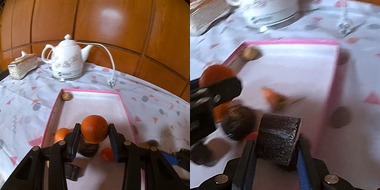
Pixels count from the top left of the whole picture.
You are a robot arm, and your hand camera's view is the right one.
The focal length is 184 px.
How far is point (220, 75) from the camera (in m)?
0.164
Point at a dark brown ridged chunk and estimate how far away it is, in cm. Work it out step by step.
Location: (279, 135)
Endpoints: (274, 162), (281, 115)
Apparent size = sqrt((281 - 274)^2 + (162 - 115)^2) = 48 px
True size ≈ 3.1 cm
Distance from the camera = focal length * true size / apparent size = 184 * 3.1 / 48 = 11.9 cm
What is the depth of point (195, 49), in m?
0.488
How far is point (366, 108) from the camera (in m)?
0.214
